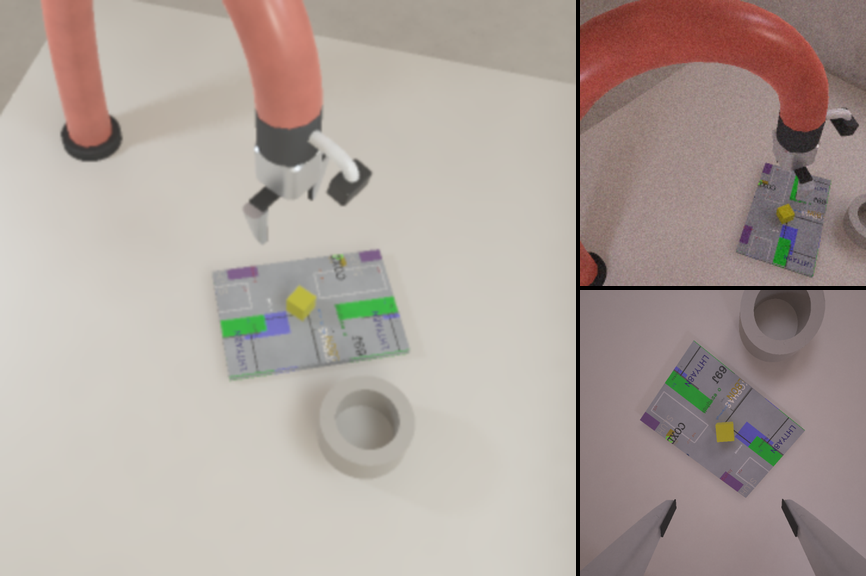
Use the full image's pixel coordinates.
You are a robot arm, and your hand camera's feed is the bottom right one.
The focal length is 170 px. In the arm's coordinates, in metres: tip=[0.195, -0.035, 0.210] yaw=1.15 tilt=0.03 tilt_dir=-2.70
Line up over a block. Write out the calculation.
Block: pixel (725, 431)
Where the gripper would land: (731, 443)
Error right in the picture: about -0.010 m
Error up in the picture: about 0.024 m
Picture right, in the arm's axes = (cos(yaw), sin(yaw)) = (cos(1.15), sin(1.15)) = (0.408, 0.913)
Picture up, in the arm's axes = (-sin(yaw), cos(yaw)) = (-0.913, 0.408)
Move = error right * picture right + error up * picture up = -0.010 * (0.408, 0.913) + 0.024 * (-0.913, 0.408) = (-0.026, 0.001) m
New position = tip + move = (0.195, -0.035) + (-0.026, 0.001) = (0.169, -0.034) m
Length of the move = sqrt((-0.026)^2 + 0.001^2) = 0.026 m
Lined up already (within 0.02 m)? 0.026 >= 0.02, so no
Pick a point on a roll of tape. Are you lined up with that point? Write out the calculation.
Roll of tape: pixel (805, 316)
Where the gripper would land: (731, 443)
Error right in the picture: about 0.107 m
Error up in the picture: about 0.190 m
Picture right, in the arm's axes = (cos(yaw), sin(yaw)) = (cos(1.15), sin(1.15)) = (0.408, 0.913)
Picture up, in the arm's axes = (-sin(yaw), cos(yaw)) = (-0.913, 0.408)
Move = error right * picture right + error up * picture up = 0.107 * (0.408, 0.913) + 0.190 * (-0.913, 0.408) = (-0.130, 0.175) m
New position = tip + move = (0.195, -0.035) + (-0.130, 0.175) = (0.065, 0.140) m
Length of the move = sqrt((-0.130)^2 + 0.175^2) = 0.218 m
Lined up (within 0.02 m)? 0.218 >= 0.02, so no
